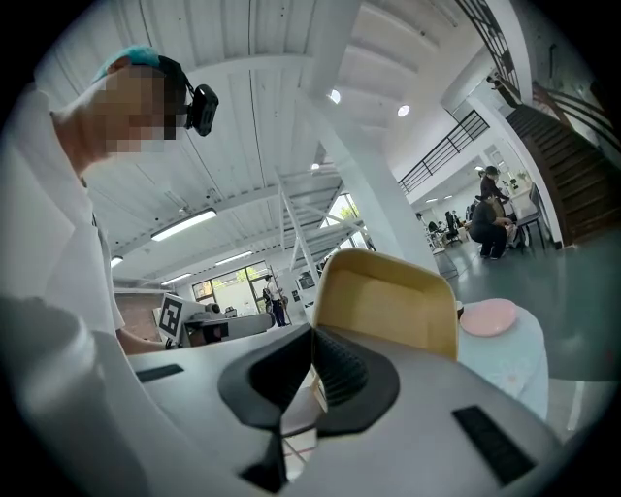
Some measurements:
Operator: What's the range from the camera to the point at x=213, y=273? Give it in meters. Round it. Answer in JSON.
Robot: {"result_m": 4.20}
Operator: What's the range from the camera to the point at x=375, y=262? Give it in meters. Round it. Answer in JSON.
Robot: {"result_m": 0.13}
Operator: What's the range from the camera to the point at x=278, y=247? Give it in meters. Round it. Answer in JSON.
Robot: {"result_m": 4.57}
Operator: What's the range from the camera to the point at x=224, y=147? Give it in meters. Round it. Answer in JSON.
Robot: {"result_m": 1.34}
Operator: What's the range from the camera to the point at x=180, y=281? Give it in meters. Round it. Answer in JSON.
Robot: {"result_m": 3.97}
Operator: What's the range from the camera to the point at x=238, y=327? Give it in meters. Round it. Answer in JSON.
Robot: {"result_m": 0.17}
